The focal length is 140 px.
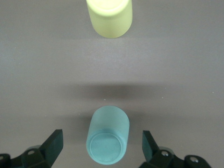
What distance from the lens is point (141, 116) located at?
0.855ft

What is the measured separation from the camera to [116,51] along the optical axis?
0.819 ft

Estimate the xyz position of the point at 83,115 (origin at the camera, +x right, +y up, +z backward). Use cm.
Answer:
(-5.8, -6.0, -26.5)

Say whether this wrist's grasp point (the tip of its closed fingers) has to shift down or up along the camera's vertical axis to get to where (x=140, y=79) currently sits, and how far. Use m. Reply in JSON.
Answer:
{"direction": "up", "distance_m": 0.069}

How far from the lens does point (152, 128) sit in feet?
0.859

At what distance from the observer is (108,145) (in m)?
0.181

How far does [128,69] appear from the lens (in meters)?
0.252

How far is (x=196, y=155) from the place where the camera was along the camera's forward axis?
26.4 centimetres

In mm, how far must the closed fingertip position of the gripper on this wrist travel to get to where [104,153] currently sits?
39

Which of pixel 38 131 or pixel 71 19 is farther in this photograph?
pixel 38 131

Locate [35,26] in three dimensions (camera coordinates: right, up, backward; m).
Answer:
(-0.145, 0.109, -0.252)

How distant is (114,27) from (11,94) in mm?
240

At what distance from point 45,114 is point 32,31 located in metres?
0.161

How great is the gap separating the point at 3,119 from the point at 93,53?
22.8 centimetres

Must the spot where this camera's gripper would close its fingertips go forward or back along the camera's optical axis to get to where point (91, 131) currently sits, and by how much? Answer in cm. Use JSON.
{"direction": "forward", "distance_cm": 2.8}

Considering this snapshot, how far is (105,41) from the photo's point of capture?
0.249 m

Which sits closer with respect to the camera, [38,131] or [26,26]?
[26,26]

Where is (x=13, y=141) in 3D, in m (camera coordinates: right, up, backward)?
(-0.206, -0.118, -0.278)

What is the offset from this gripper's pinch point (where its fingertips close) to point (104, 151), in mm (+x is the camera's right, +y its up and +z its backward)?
(-1, -31, -19)

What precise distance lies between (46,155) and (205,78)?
0.896 feet

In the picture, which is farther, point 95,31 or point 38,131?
point 38,131

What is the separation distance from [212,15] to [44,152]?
319mm

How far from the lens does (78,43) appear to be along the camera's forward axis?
251mm

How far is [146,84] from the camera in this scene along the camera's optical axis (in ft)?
0.831

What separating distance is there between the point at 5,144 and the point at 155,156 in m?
0.318
